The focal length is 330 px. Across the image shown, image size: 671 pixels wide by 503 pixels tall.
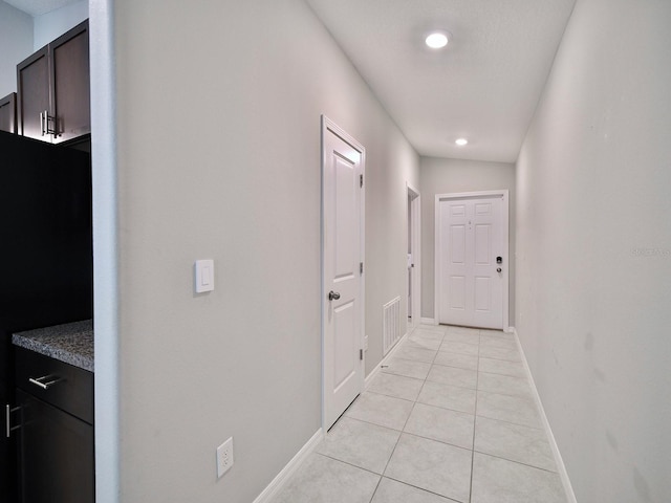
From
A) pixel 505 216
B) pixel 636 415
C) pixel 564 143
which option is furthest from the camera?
pixel 505 216

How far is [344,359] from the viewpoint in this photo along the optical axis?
96.3 inches

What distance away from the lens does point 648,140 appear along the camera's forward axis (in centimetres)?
93

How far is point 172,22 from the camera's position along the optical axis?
3.66ft

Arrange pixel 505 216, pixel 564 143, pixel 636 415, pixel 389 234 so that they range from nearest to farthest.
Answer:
pixel 636 415, pixel 564 143, pixel 389 234, pixel 505 216

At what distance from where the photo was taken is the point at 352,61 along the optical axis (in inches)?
98.7

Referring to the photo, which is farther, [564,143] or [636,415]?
[564,143]

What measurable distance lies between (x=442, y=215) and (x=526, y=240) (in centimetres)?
174

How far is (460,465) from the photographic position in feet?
6.20

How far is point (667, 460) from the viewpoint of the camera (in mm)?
813

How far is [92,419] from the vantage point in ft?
3.31

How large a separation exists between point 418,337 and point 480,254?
1.59 metres

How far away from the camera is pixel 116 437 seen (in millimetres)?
948

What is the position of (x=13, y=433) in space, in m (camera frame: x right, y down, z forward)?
(-1.23, 0.70, 1.26)

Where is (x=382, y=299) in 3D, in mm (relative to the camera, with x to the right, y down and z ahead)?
(478, 489, 3365)

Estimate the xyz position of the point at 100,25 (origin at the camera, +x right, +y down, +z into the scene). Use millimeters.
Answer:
(-667, -640, 930)

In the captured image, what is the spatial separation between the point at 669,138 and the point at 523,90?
7.28 ft

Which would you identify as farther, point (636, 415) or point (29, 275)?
point (29, 275)

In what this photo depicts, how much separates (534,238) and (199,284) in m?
2.89

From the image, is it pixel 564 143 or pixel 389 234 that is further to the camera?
pixel 389 234

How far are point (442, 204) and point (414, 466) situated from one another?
3.95 metres

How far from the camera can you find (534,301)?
9.70 ft

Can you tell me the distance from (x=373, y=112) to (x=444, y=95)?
62 cm
